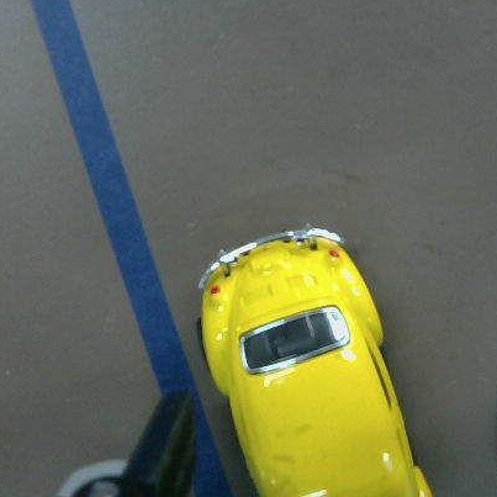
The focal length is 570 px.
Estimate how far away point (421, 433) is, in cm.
17.2
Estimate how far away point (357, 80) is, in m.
0.167
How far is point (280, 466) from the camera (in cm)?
13.3
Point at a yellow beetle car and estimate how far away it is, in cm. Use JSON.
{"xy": [291, 333], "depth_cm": 13.9}
